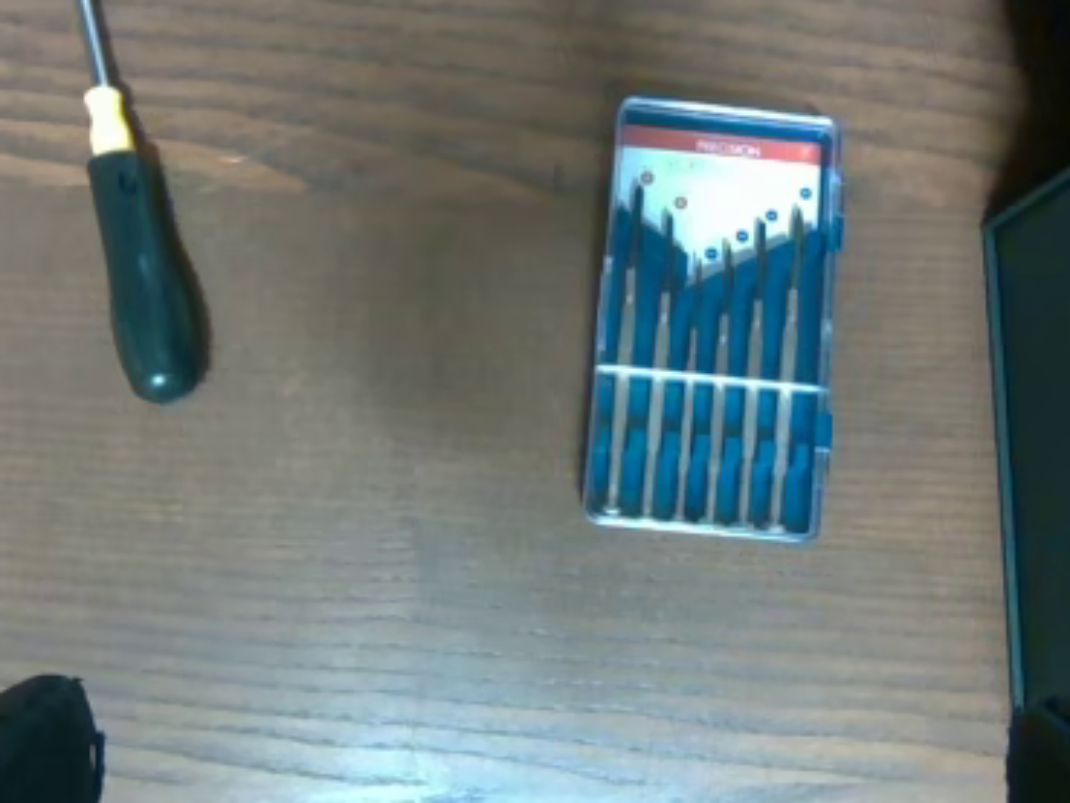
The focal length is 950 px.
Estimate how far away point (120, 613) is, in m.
0.279
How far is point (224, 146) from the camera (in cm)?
29.8
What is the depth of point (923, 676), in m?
0.288
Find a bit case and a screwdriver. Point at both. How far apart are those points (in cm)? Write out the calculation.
Bit case: pixel (723, 213), depth ~ 29.7 cm
Screwdriver: pixel (152, 282), depth ~ 27.4 cm
Offset in the image plane ~ 17.2 cm
Depth offset = 29.7 - 27.4 = 2.3 cm
Straight-line distance = sqrt(offset in the image plane**2 + depth offset**2) = sqrt(17.2**2 + 2.3**2) = 17.4 cm
